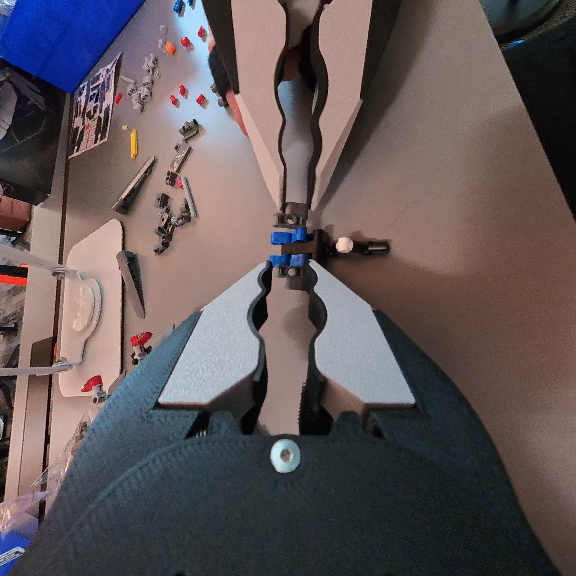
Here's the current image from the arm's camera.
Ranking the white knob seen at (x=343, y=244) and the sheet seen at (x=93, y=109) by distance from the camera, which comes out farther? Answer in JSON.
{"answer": "sheet"}
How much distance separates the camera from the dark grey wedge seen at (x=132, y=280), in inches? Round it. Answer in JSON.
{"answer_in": 11}
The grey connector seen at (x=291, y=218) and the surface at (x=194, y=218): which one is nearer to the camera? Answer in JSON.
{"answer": "grey connector seen at (x=291, y=218)"}
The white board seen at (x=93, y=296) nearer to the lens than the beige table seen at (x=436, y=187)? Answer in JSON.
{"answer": false}
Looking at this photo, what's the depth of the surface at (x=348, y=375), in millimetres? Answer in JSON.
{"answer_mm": 70}
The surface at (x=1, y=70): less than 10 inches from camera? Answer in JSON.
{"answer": false}
